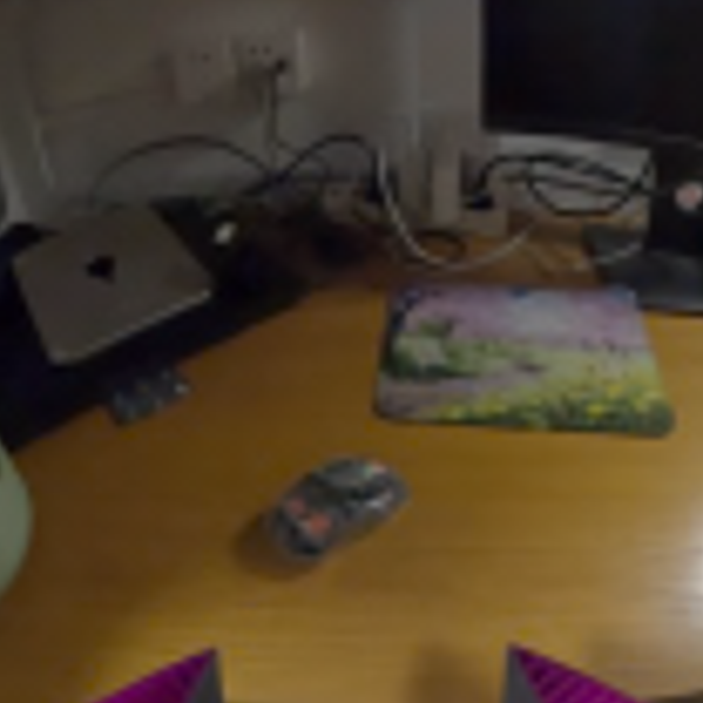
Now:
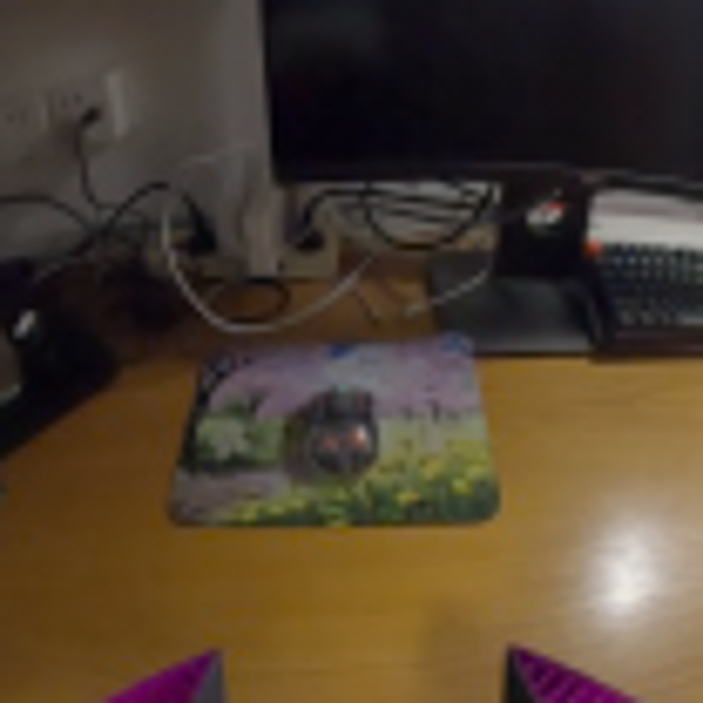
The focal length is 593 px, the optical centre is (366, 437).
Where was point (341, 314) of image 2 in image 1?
[515, 264]
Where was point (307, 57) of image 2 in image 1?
[520, 25]
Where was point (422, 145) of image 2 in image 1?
[609, 113]
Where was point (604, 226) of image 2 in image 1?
out of view
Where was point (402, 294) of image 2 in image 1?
[565, 255]
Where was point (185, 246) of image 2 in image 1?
[363, 196]
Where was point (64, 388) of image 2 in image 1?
[257, 299]
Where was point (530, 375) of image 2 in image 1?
[683, 328]
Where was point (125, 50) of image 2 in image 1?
[314, 11]
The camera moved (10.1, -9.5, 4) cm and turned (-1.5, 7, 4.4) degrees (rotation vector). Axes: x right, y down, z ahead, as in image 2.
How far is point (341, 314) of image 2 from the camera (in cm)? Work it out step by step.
Same point in image 1: (515, 264)
Lens distortion: too large to triangulate
Estimated depth ≈ 62.9 cm
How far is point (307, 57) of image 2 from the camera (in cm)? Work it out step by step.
Same point in image 1: (520, 25)
Lens distortion: too large to triangulate
Estimated depth ≈ 38.0 cm
